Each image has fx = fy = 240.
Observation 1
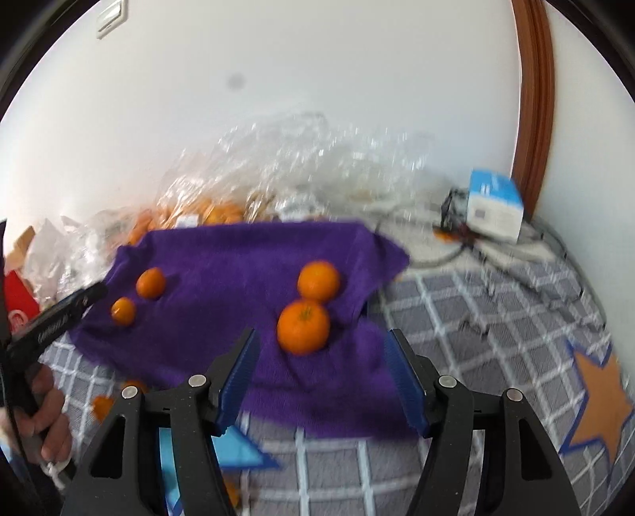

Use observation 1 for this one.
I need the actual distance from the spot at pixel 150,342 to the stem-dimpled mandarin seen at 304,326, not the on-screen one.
0.175 metres

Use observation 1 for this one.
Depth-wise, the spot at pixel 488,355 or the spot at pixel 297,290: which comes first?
the spot at pixel 488,355

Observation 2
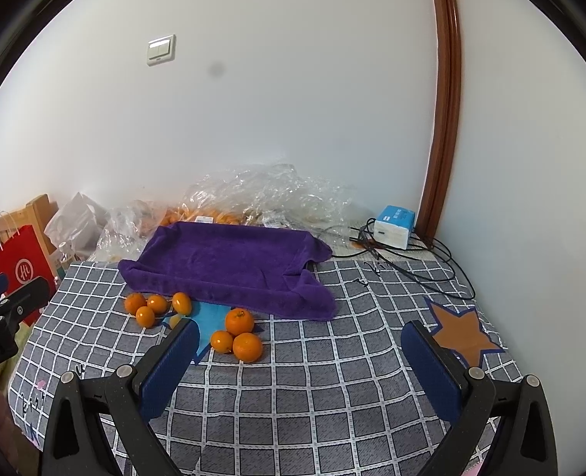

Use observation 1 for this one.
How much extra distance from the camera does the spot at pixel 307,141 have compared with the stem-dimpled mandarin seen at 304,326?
0.153 metres

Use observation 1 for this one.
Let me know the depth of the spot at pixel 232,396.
0.072 metres

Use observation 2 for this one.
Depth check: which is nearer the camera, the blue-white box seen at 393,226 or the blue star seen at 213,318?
the blue star

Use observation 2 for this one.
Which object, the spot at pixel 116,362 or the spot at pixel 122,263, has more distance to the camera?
the spot at pixel 122,263

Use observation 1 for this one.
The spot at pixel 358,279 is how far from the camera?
0.216 metres

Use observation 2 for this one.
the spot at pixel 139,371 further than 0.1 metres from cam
no

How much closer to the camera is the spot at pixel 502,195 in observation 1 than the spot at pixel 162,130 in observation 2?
0.282 metres

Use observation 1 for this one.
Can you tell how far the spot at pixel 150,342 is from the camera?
0.206 metres

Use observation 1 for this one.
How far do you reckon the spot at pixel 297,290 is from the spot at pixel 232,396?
0.176 metres

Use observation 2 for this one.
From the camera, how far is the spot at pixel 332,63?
0.487 metres

